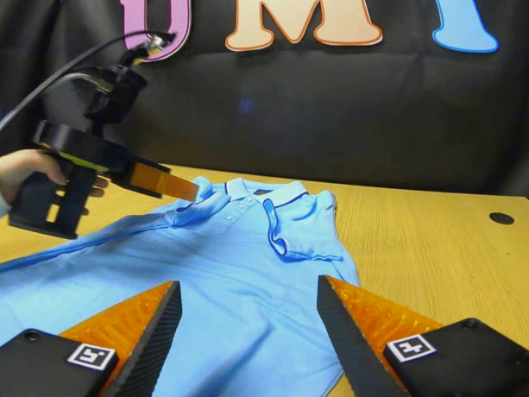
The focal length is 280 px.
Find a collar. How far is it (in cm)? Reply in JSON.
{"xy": [242, 188], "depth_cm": 53.7}
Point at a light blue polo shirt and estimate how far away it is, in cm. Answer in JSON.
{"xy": [245, 244], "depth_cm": 34.2}
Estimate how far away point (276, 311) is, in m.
0.225
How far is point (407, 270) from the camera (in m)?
0.267
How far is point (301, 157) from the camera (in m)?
0.636
